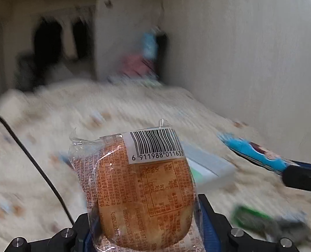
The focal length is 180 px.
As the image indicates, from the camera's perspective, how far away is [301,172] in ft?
0.360

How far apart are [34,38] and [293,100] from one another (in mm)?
2593

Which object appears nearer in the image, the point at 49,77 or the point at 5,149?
the point at 5,149

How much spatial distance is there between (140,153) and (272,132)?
2.504 feet

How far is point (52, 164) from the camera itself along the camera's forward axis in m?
0.393

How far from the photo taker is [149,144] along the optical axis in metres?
0.096

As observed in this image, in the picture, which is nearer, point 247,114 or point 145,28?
point 247,114

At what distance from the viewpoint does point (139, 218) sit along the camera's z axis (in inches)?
3.03

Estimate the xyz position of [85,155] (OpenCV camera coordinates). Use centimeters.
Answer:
(-3.9, 1.6, 9.4)

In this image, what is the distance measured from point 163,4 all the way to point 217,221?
2.068 meters

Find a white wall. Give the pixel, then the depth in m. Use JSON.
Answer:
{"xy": [272, 57], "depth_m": 0.608}

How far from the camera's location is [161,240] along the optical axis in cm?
7.5

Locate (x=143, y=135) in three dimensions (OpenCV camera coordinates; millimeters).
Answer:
(-7, 5, 98)

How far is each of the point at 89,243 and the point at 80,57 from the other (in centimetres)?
233.9

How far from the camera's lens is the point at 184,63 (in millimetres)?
1377

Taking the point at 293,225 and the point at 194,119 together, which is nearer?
the point at 293,225

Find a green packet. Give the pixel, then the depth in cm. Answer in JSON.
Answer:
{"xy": [252, 216], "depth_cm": 20.6}

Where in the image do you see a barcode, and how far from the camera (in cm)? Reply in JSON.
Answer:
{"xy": [157, 144], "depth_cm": 9.7}

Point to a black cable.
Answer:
[32,158]

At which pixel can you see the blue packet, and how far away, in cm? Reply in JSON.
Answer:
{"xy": [258, 151], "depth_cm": 14.4}

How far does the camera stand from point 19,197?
29.1 centimetres

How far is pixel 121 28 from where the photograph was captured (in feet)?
6.259
